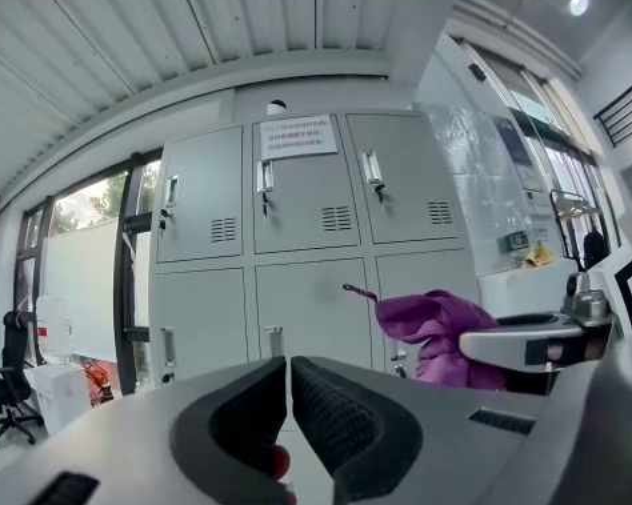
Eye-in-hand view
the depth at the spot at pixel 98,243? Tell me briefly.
115.6 centimeters or so.
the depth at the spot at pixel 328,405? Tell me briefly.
7.3 centimeters or so.
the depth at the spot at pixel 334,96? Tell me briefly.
116.4 centimeters or so.
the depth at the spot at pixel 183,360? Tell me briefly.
40.3 centimeters or so.
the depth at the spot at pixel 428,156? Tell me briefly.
55.8 centimeters or so.
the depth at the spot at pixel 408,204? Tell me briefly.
51.8 centimeters or so.
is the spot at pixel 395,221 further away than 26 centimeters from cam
Yes.
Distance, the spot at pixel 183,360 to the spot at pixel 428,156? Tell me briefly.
The distance is about 89.7 centimeters.
